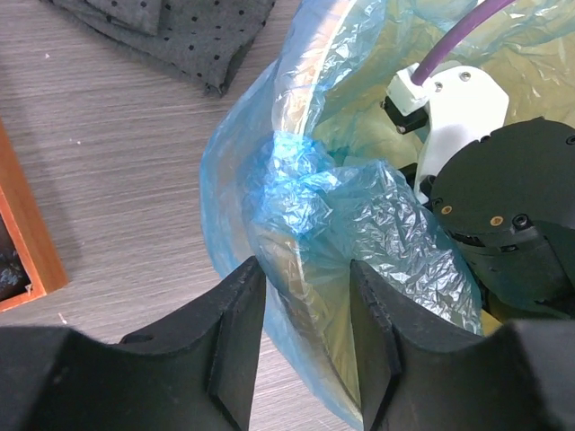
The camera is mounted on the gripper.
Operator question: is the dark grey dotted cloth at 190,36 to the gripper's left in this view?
yes
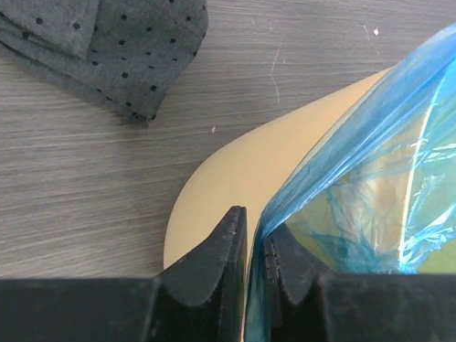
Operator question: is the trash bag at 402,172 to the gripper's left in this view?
no
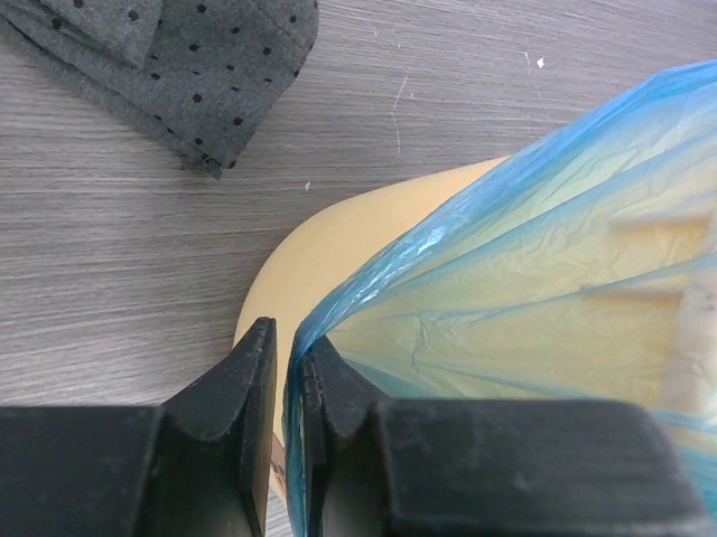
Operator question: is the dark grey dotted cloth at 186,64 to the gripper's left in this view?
yes
